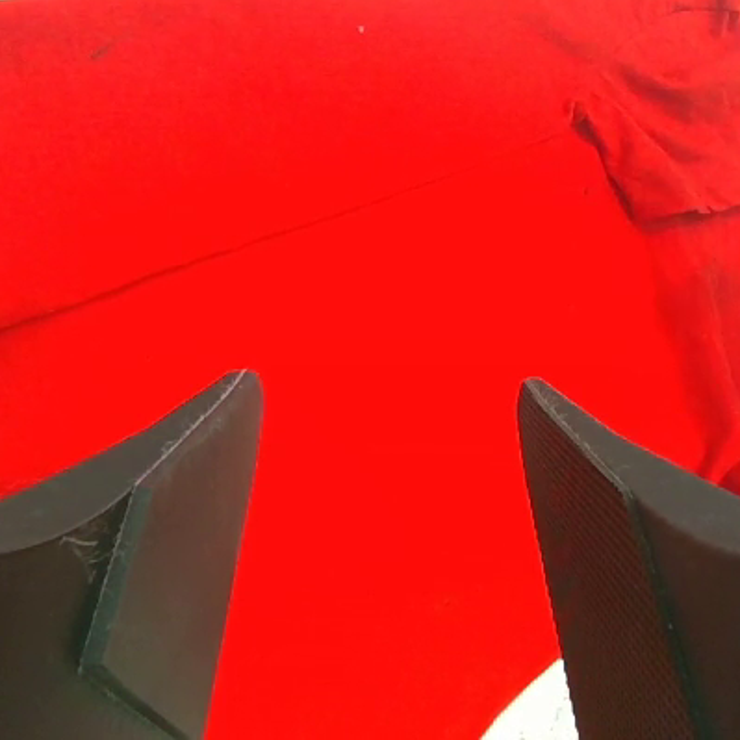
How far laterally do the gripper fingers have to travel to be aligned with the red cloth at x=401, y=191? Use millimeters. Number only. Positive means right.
+6
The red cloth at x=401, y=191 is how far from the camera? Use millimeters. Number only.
333
